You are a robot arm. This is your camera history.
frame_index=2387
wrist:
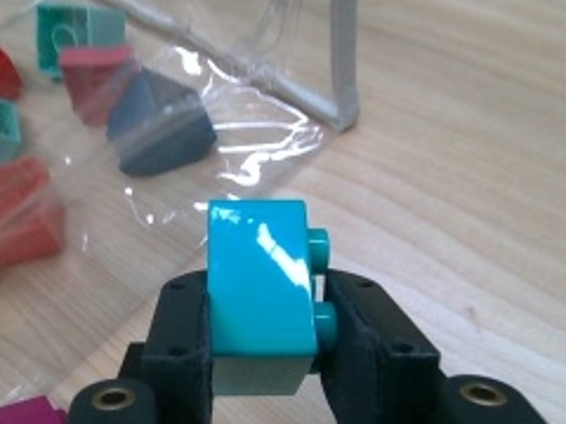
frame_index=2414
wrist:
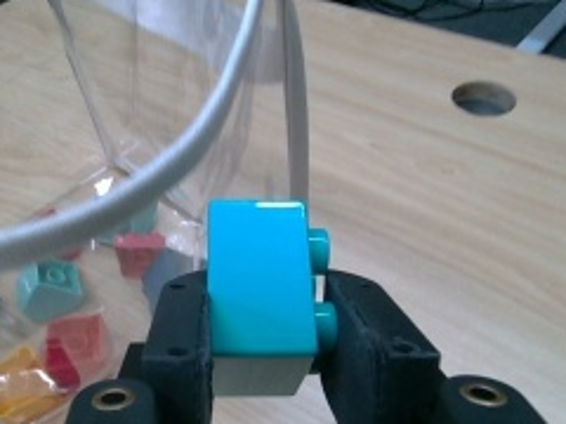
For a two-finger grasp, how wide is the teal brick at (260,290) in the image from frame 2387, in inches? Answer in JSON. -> {"value_in": 0.8}
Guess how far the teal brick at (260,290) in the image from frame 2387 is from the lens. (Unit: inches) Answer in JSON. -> {"value_in": 3.8}
